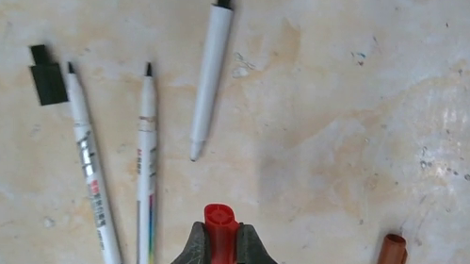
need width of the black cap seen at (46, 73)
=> 14 millimetres
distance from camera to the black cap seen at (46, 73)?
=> 207 millimetres
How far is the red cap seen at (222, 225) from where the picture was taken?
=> 136 millimetres
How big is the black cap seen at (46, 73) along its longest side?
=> 33 millimetres
